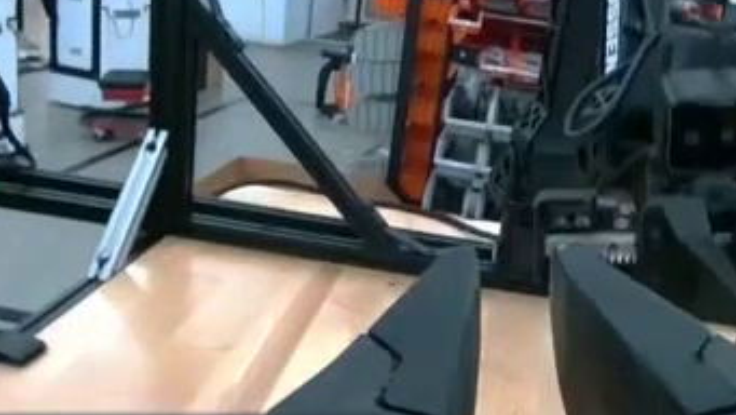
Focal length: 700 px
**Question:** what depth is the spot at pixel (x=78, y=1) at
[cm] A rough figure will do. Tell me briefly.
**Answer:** 361 centimeters.

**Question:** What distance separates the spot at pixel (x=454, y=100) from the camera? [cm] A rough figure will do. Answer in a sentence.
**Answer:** It's roughly 236 centimeters from the lens.

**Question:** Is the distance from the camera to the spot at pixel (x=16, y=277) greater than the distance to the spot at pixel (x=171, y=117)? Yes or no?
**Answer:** yes

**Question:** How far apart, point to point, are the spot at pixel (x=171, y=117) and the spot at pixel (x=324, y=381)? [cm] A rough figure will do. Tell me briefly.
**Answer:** About 64 centimeters, straight-line.

